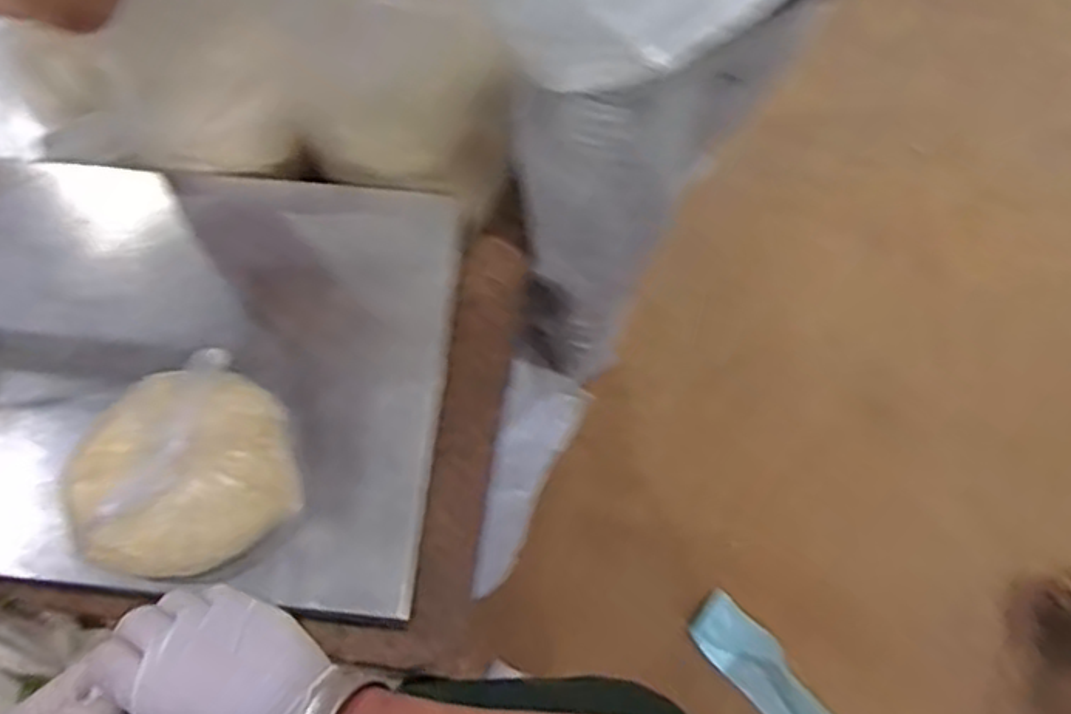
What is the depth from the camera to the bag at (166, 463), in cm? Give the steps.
Edges: (60, 485), (303, 485)
Physical size across the line of sight ≈ 20.4 cm
Size in pixels = 303 - 60 = 243 px
Focal length ≈ 940 px
Distance = focal length × physical size / size in pixels = 940 × 20.4 / 243 = 78.9 cm
